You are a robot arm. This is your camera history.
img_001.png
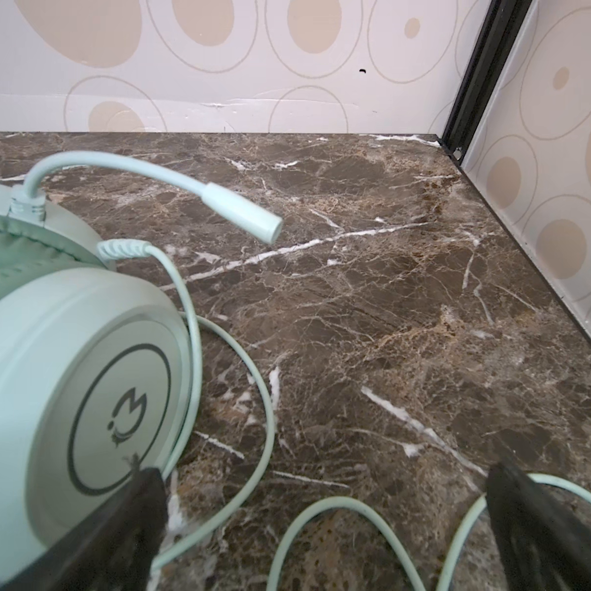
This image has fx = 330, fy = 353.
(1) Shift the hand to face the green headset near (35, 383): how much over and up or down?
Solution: Left 79 millimetres, up 25 millimetres
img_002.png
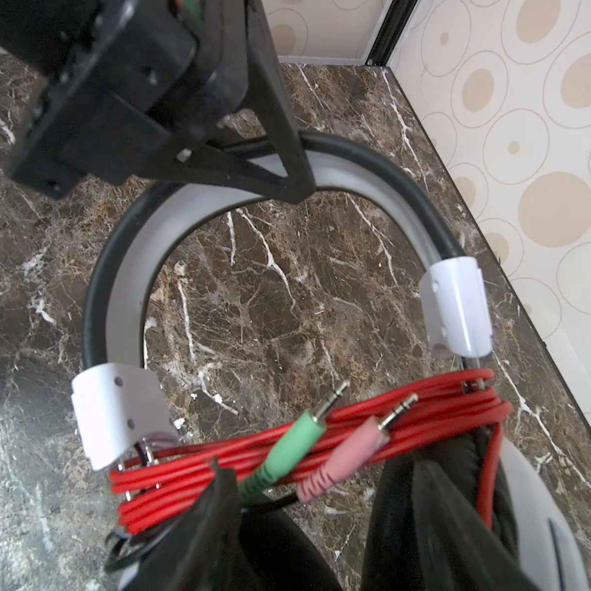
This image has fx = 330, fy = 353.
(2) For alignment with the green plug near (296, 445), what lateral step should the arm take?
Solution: Left 9 millimetres
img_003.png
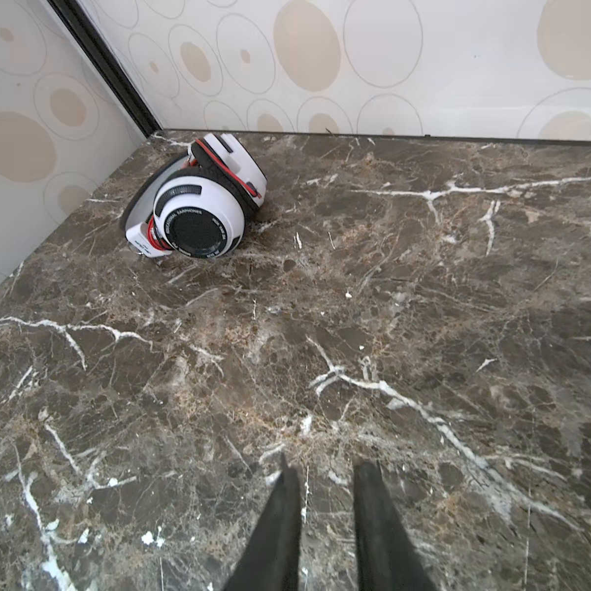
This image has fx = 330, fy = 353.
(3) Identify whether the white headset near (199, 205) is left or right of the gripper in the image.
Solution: Left
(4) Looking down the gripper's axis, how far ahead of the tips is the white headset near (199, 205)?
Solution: 286 millimetres
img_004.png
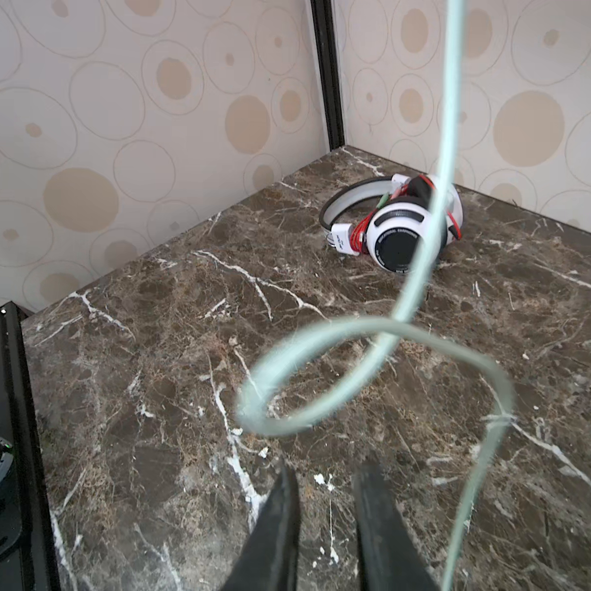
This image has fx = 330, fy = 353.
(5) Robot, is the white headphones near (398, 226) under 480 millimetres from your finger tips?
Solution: Yes
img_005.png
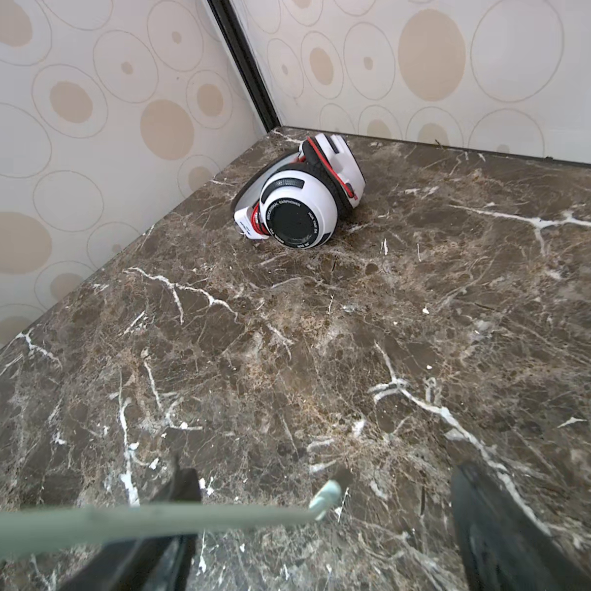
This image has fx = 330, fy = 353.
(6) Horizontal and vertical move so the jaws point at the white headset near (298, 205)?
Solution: Left 29 millimetres, up 1 millimetre
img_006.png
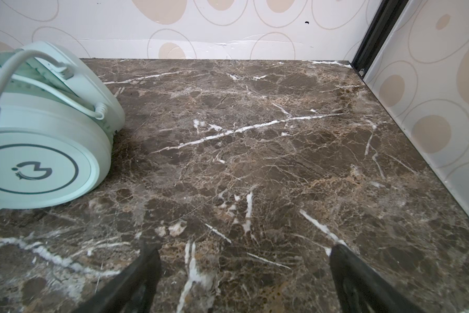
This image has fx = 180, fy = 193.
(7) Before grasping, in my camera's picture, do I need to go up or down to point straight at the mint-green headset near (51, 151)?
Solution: Up
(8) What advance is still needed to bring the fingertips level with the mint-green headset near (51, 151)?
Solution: 64 millimetres
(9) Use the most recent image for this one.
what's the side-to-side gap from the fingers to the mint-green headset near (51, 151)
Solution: Left 152 millimetres
